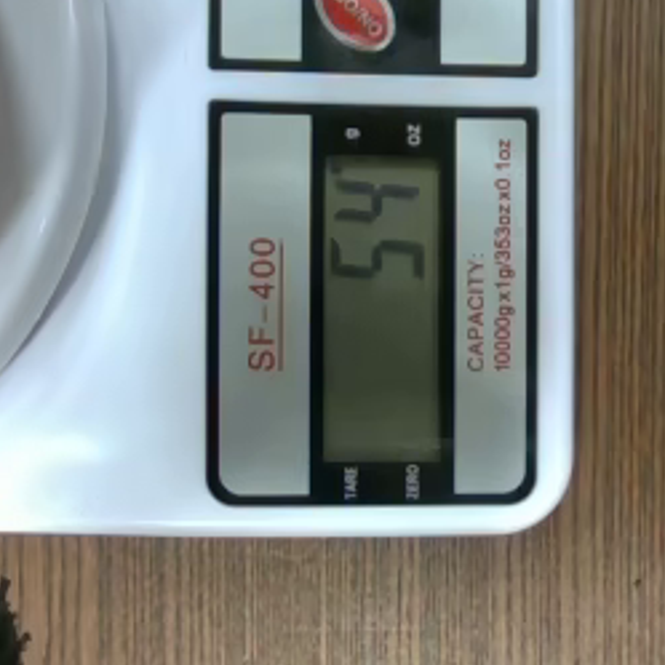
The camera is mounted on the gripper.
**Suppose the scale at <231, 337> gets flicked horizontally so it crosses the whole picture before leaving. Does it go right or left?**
right

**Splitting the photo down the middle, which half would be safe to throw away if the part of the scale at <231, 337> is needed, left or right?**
right

